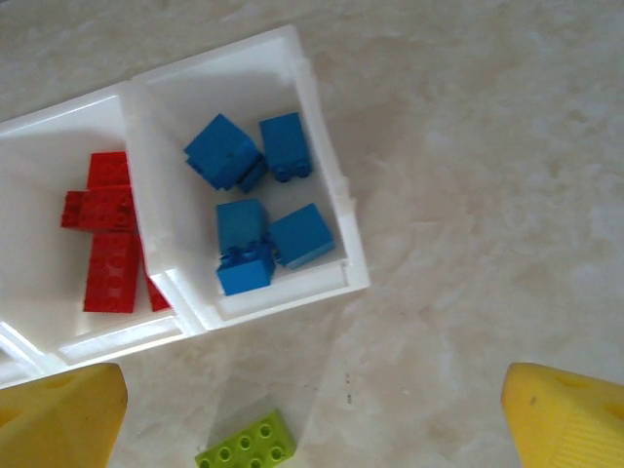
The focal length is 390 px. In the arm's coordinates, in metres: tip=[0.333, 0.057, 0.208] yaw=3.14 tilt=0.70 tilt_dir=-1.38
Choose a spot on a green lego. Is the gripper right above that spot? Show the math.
Green lego: pixel (265, 444)
Going straight down, the gripper lands at: (355, 347)
Gap right in the image ≈ -0.063 m
Gap up in the image ≈ -0.063 m
Image right, in the arm's axes = (cos(yaw), sin(yaw)) = (cos(3.14), sin(3.14)) = (-1.000, 0.002)
Image up, in the arm's axes = (-sin(yaw), cos(yaw)) = (-0.002, -1.000)
Move = gap right × image right + gap up × image up = -0.063 × (-1.000, 0.002) + (-0.063) × (-0.002, -1.000) = (0.063, 0.063) m
New position = tip + move = (0.333, 0.057) + (0.063, 0.063) = (0.396, 0.120) m
Length of the move = √(0.063² + 0.063²) = 0.089 m
Lined up (within 0.02 m)? 0.089 ≥ 0.02, so no
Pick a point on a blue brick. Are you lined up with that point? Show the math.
Blue brick: pixel (287, 153)
Going straight down, the gripper lands at: (355, 347)
Gap right in the image ≈ -0.045 m
Gap up in the image ≈ 0.141 m
Image right, in the arm's axes = (cos(yaw), sin(yaw)) = (cos(3.14), sin(3.14)) = (-1.000, 0.002)
Image up, in the arm's axes = (-sin(yaw), cos(yaw)) = (-0.002, -1.000)
Move = gap right × image right + gap up × image up = -0.045 × (-1.000, 0.002) + 0.141 × (-0.002, -1.000) = (0.045, -0.141) m
New position = tip + move = (0.333, 0.057) + (0.045, -0.141) = (0.378, -0.084) m
Length of the move = √(0.045² + (-0.141)²) = 0.148 m
Lined up (within 0.02 m)? 0.148 ≥ 0.02, so no
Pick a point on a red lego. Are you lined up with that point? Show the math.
Red lego: pixel (115, 251)
Going straight down, the gripper lands at: (355, 347)
Gap right in the image ≈ -0.186 m
Gap up in the image ≈ 0.075 m
Image right, in the arm's axes = (cos(yaw), sin(yaw)) = (cos(3.14), sin(3.14)) = (-1.000, 0.002)
Image up, in the arm's axes = (-sin(yaw), cos(yaw)) = (-0.002, -1.000)
Move = gap right × image right + gap up × image up = -0.186 × (-1.000, 0.002) + 0.075 × (-0.002, -1.000) = (0.186, -0.075) m
New position = tip + move = (0.333, 0.057) + (0.186, -0.075) = (0.519, -0.018) m
Length of the move = √(0.186² + (-0.075)²) = 0.201 m
Lined up (within 0.02 m)? 0.201 ≥ 0.02, so no
